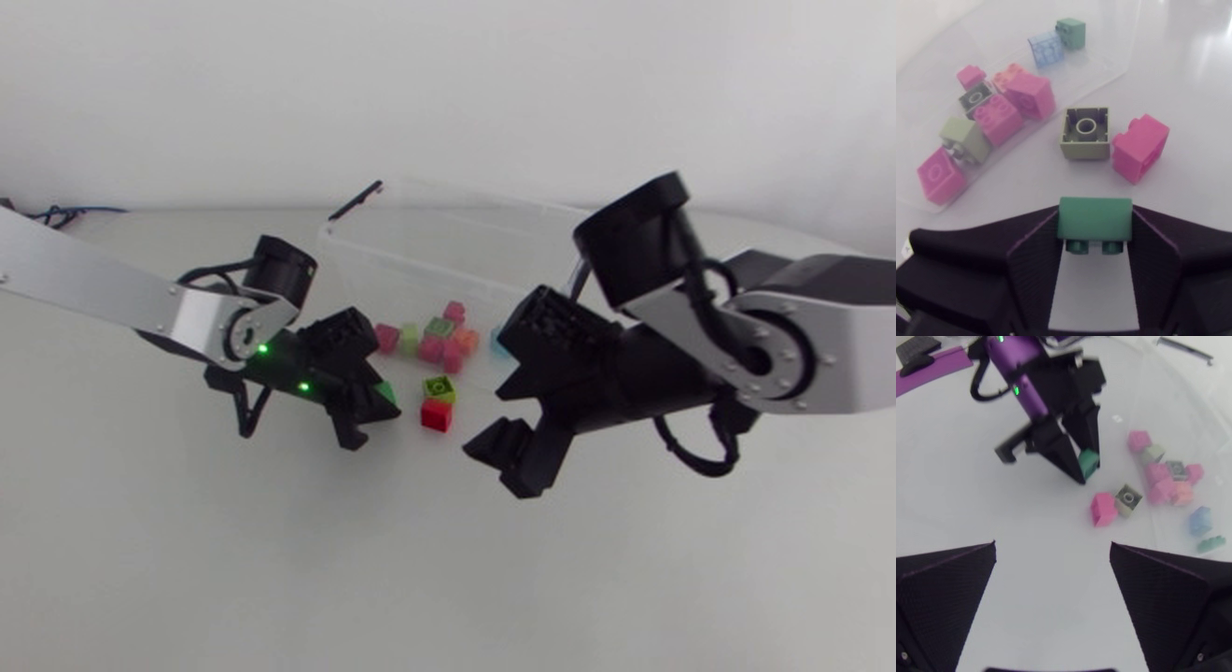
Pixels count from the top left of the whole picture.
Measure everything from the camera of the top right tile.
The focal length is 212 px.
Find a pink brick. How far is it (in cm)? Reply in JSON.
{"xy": [1139, 148], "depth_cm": 11.6}
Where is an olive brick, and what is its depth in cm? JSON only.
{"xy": [1085, 134], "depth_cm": 13.5}
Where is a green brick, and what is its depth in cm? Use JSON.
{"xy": [1095, 216], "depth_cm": 9.1}
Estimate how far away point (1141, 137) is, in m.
0.12
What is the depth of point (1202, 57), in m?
0.21
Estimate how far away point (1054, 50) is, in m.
0.21
